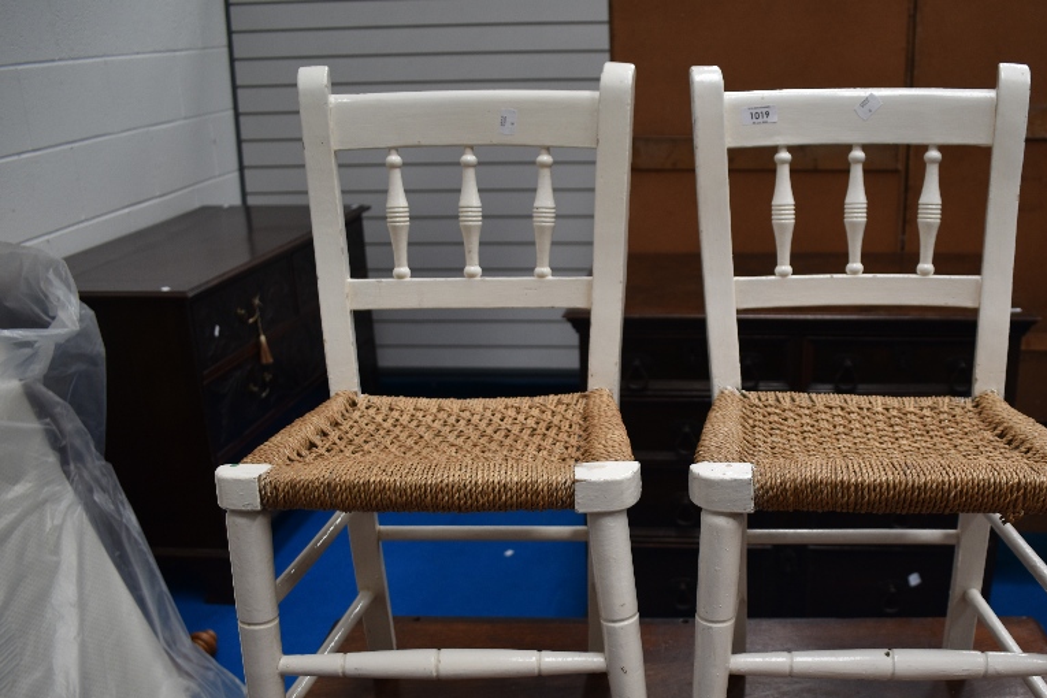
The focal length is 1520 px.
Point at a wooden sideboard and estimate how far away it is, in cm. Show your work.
Location: (204, 357)
Endpoints: (160, 560), (240, 207)
Span in pixels = sqrt((240 - 160)**2 + (560 - 207)**2) = 362 px
Physical span ~ 61.8 cm
Distance = focal length * physical span / span in pixels = 1520 * 61.8 / 362 = 259.5 cm
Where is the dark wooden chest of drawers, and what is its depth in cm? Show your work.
Location: (779, 366)
Endpoints: (643, 255), (906, 612)
Span in pixels = sqrt((906 - 643)**2 + (612 - 255)**2) = 443 px
Physical span ~ 69.6 cm
Distance = focal length * physical span / span in pixels = 1520 * 69.6 / 443 = 238.8 cm
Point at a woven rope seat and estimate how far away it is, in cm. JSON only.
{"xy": [890, 453], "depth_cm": 154.6}
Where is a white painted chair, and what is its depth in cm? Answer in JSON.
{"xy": [452, 430], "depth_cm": 165.2}
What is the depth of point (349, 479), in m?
1.468
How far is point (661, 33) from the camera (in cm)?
255.8
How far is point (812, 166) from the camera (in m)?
2.674
